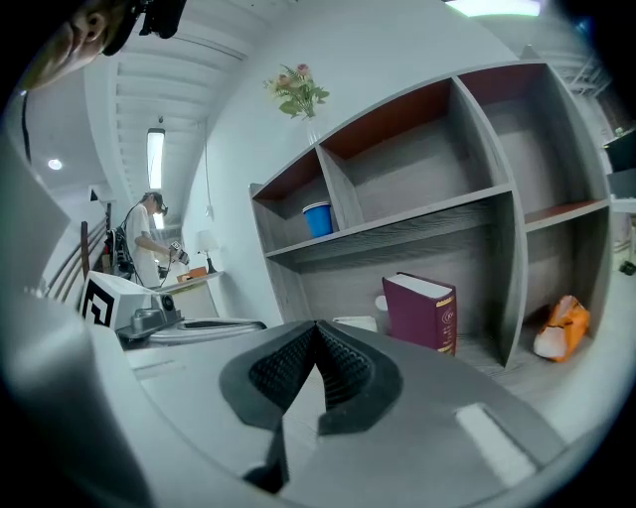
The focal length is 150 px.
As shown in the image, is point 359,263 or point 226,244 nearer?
point 359,263

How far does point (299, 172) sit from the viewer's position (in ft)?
1.326

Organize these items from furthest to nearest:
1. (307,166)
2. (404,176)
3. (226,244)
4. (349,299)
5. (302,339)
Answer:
(226,244) → (349,299) → (307,166) → (404,176) → (302,339)

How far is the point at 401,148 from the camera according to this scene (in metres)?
0.304

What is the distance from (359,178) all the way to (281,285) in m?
0.435

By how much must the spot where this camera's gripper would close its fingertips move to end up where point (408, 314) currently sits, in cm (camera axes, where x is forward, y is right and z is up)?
(12.0, 16.2, -5.6)

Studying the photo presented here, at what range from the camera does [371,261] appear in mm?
413

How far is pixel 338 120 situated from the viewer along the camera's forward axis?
375 millimetres

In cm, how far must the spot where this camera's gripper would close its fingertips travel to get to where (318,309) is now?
50.0

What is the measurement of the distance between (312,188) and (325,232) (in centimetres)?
20.6

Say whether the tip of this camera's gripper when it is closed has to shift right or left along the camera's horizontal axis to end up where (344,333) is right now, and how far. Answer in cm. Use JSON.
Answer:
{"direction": "right", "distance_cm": 2.2}

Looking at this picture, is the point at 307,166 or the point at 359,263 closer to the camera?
the point at 307,166

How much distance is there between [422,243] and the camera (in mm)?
321

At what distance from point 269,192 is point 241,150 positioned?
0.555m

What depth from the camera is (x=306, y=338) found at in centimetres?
8.9

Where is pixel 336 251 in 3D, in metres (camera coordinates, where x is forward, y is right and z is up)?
(0.466, 0.054, -0.002)

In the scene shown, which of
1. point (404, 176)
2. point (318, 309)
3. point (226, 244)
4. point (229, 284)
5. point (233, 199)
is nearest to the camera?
point (404, 176)

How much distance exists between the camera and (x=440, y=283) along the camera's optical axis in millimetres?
190

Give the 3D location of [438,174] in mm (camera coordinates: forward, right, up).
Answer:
(270, 277, 178)

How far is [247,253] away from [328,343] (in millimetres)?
896

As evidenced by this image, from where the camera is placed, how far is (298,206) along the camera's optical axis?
1.762ft

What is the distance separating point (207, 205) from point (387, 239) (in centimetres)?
155.4

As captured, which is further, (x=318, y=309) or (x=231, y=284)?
(x=231, y=284)

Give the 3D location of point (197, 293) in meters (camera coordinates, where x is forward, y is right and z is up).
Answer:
(0.726, -0.717, -0.250)

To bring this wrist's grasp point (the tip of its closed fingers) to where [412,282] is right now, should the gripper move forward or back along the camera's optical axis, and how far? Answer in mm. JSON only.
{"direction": "forward", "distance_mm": 127}

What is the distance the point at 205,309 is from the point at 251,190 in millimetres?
749

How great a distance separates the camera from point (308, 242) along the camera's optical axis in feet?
1.195
